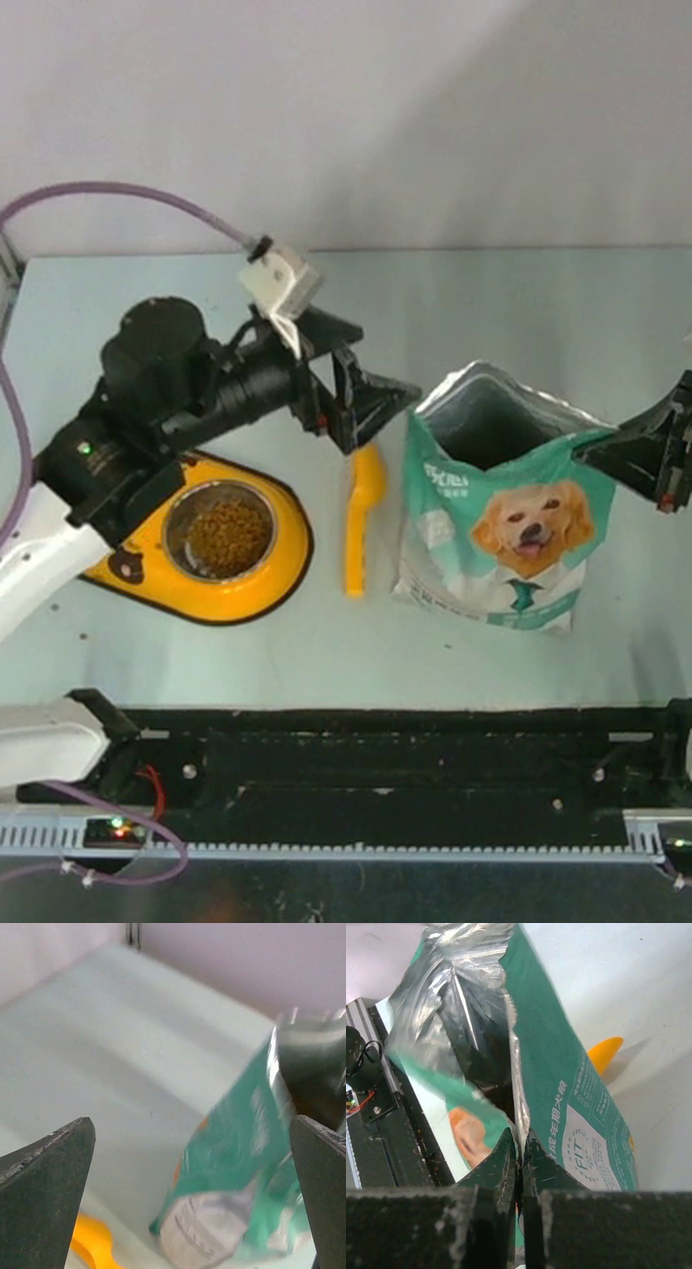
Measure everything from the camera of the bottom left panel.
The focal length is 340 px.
How far is the scoop seen at (92, 1247) beyond where the jaws currently end, along the gripper axis in millimetres?

25 mm

Which way is the scoop seen at (92, 1247), left or right of the gripper jaws?

Left

